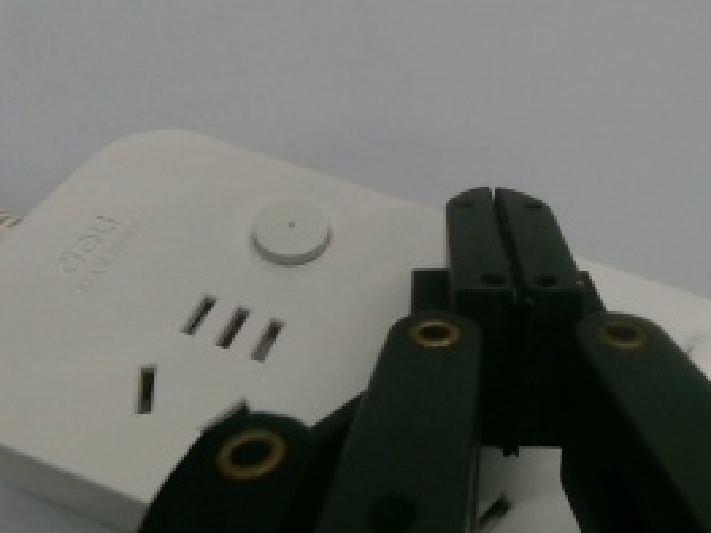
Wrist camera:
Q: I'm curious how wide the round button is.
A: 0.014 m
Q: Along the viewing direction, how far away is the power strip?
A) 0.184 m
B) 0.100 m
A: B
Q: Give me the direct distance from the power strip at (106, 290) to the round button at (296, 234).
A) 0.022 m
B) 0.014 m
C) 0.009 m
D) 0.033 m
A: D
